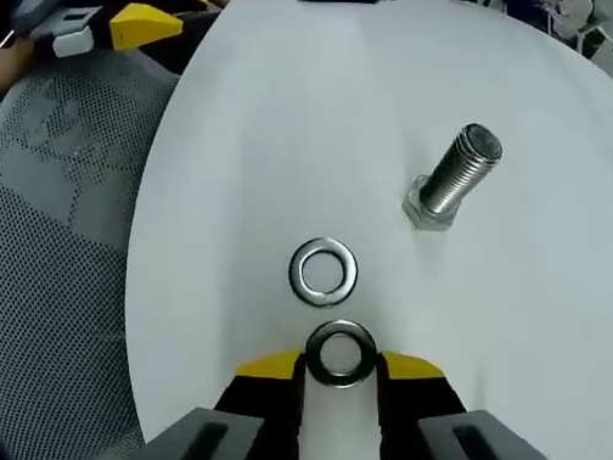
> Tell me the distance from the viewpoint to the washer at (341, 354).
4.7in
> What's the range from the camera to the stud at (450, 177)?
3.7in
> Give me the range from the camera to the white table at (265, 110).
6.9in
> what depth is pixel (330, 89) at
6.9in
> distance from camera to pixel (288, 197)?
5.9in
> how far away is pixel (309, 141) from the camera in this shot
6.3in
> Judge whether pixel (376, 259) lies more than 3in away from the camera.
yes
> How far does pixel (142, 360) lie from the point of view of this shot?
5.1in
